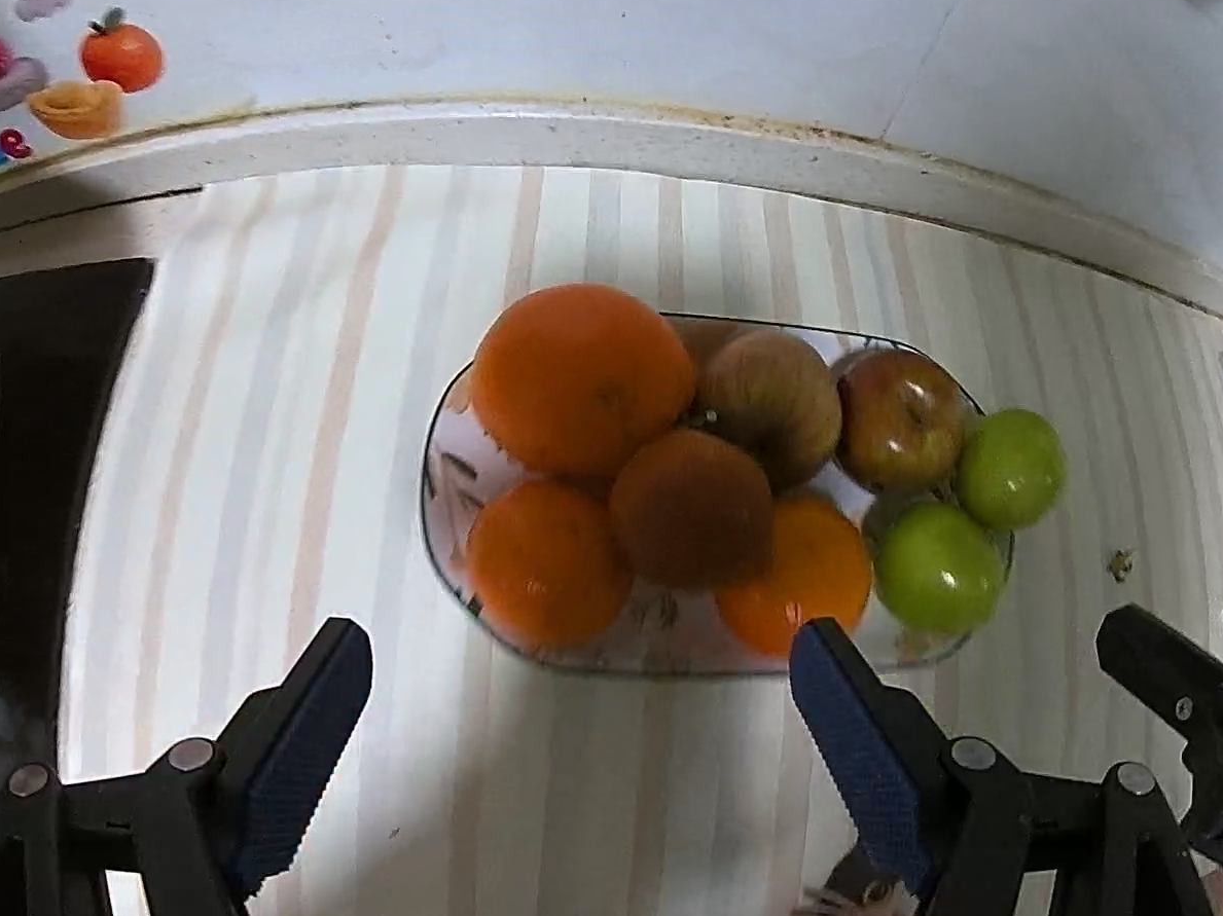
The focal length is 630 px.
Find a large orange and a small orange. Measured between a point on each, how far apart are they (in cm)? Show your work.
Large orange: pixel (581, 373), depth ≈ 21.1 cm
Small orange: pixel (816, 573), depth ≈ 21.3 cm
Offset across the image ≈ 11.0 cm
Depth offset = 21.3 − 21.1 = 0.2 cm
Distance = √(offset across the image² + depth offset²) = √(11.0² + 0.2²) = 11.0 cm
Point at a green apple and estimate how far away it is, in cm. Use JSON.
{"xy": [1010, 471], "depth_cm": 21.6}
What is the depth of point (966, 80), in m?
0.25
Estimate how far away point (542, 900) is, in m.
0.22
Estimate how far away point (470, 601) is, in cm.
23.4
